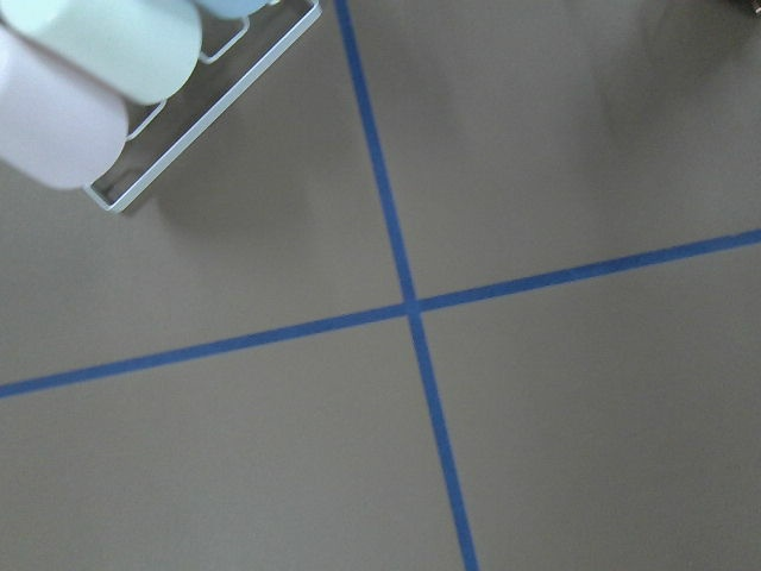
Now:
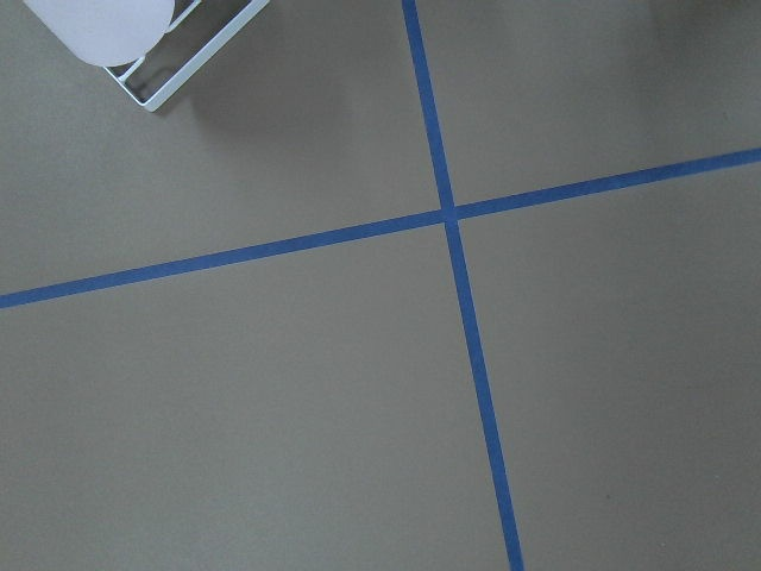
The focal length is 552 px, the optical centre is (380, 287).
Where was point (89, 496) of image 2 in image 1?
[87, 523]
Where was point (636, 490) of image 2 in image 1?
[637, 526]
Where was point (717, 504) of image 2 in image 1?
[719, 541]
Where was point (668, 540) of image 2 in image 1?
out of view
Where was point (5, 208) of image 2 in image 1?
out of view
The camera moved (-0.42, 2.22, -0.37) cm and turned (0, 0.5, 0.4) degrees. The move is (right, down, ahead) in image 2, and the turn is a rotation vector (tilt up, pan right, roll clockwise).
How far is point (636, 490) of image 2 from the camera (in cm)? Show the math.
Match in image 1: (637, 526)
Lens distortion: small
Corrected for the turn = (637, 526) rotated by (0, -0.5, -0.4) degrees = (633, 523)
Parallax in y = 523 - 490 = 33 px
Pixels from centre = 523 - 287 = 236 px
Depth = (focal length × move down - pixels from centre × move ahead) / parallax = (552 × 2.22 - 236 × (-0.37)) / 33 = (1225.44 - (-87.32)) / 33 = 1312.76 / 33 = 39.8 cm
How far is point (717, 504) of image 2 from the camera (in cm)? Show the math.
Match in image 1: (719, 541)
Lens distortion: small
Corrected for the turn = (719, 541) rotated by (0, -0.5, -0.4) degrees = (714, 537)
Parallax in y = 537 - 504 = 33 px
Pixels from centre = 537 - 287 = 250 px
Depth = (focal length × move down - pixels from centre × move ahead) / parallax = (552 × 2.22 - 250 × (-0.37)) / 33 = (1225.44 - (-92.5)) / 33 = 1317.94 / 33 = 39.9 cm
